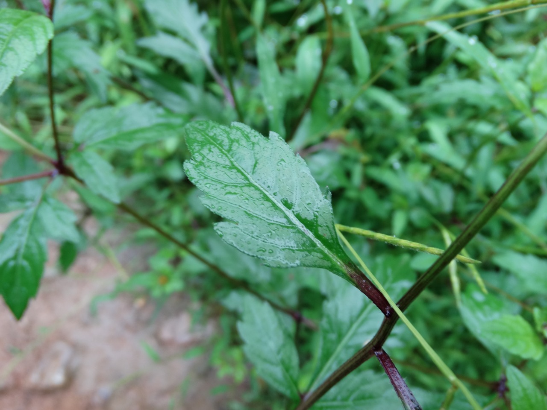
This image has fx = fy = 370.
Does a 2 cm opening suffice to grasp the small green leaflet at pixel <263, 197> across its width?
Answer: no
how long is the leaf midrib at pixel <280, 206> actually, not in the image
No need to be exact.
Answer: 6 cm
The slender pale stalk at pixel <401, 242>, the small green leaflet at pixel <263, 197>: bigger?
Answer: the small green leaflet
